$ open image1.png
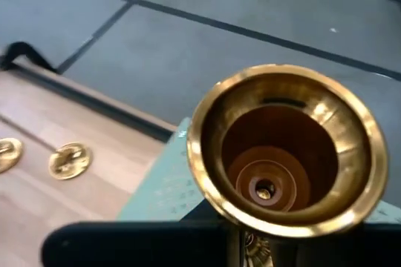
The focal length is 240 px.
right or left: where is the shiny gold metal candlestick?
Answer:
right
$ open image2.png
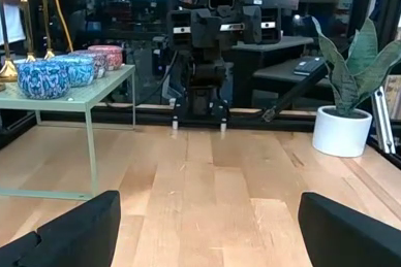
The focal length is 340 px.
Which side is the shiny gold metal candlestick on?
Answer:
left
